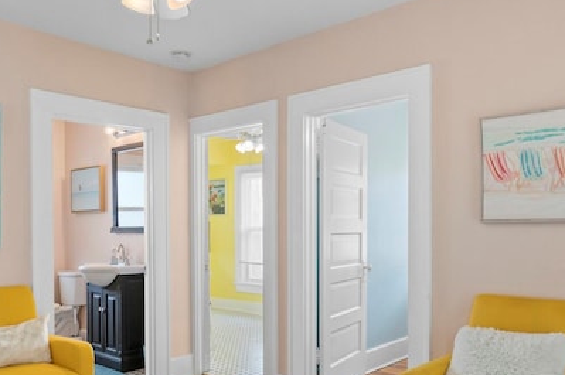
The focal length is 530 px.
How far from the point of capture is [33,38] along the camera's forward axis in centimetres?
369

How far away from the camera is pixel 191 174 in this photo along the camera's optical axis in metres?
4.55

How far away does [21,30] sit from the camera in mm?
3639

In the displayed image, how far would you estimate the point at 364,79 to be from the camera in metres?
3.39

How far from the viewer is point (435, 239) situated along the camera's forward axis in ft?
9.78

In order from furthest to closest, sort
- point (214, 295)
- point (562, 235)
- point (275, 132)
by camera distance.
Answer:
point (214, 295) → point (275, 132) → point (562, 235)

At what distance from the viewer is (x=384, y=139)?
4858 millimetres

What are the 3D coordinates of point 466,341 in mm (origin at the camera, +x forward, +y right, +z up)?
(2505, 901, -755)

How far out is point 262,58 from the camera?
4.05m

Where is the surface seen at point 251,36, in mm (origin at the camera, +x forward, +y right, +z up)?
(3775, -214, 1053)

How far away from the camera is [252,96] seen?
410 centimetres

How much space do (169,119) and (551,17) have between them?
116 inches

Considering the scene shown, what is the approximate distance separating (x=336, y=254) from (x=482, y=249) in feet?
4.21

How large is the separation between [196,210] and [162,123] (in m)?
0.76

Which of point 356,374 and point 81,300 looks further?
point 81,300

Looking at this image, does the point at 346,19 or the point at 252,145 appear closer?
the point at 346,19

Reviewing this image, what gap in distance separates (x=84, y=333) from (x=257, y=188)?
2956mm

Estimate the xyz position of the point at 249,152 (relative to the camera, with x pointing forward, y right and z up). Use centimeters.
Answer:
(686, -41, 45)

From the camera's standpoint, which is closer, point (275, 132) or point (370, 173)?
point (275, 132)

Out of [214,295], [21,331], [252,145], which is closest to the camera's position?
[21,331]

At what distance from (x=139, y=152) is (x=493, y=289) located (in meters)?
3.71

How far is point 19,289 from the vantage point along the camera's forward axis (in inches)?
133

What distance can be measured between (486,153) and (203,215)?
250 centimetres
